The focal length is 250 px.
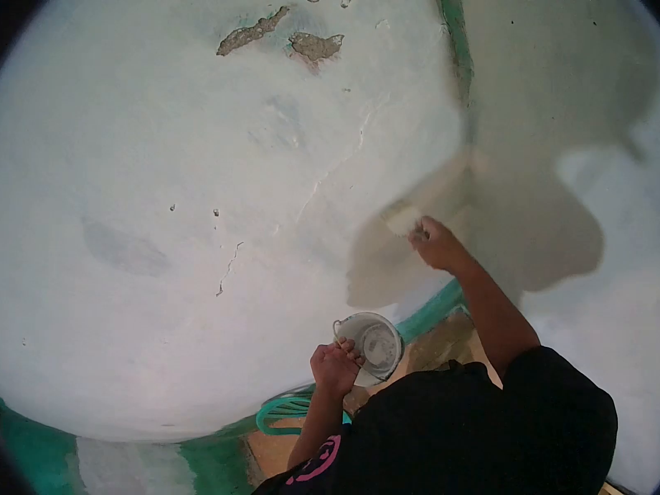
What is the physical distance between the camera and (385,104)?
339mm

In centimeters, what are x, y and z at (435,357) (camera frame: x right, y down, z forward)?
(85.5, 89.7, 180.0)

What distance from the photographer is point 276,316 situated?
24.76 inches

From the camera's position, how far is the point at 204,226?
349 mm

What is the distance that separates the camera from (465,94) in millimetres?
358

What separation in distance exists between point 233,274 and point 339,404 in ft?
1.04

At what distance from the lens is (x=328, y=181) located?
0.40 m

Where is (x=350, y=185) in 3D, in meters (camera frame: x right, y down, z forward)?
(0.035, -0.107, 0.432)

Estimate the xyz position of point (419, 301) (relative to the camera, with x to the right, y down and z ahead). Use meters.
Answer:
(0.418, 0.250, 1.117)

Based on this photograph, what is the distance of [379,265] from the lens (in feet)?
2.18

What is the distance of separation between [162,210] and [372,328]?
628 millimetres

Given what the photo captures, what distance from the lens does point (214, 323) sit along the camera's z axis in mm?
517

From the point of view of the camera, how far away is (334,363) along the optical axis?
449 mm

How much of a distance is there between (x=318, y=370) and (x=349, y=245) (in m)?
0.27

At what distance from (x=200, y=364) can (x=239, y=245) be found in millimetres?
447

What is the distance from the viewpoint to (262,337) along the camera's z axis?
66.9 cm
